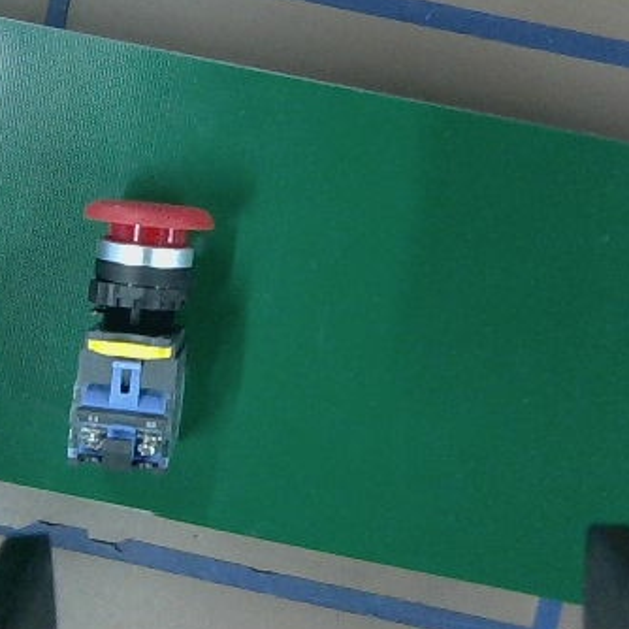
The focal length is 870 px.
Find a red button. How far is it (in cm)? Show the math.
Position in the image: (140, 338)
Edges: (126, 468), (151, 202)
Size in pixels = √((151 - 126)² + (468 - 202)²) = 267 px
Physical size ≈ 8.3 cm
Distance = focal length × physical size / size in pixels = 870 × 8.3 / 267 = 27.0 cm
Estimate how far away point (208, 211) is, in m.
0.28
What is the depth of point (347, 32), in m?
0.34
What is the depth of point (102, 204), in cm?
27.1
